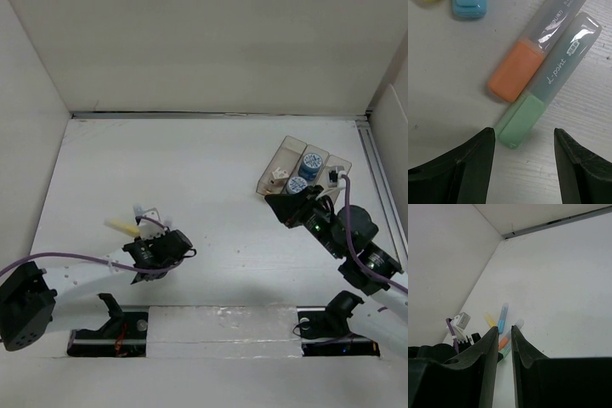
[request] Tell me the distance between the orange marker seen at <541, 35> and the green marker seen at <544, 91>. [m]
[reply] 0.041 m
[request] Give me the direct distance from pixel <465, 58> to pixel <611, 60>. [m]
[reply] 0.118 m
[request] Depth to the orange marker seen at <541, 35>, please. [m]
[reply] 0.152 m
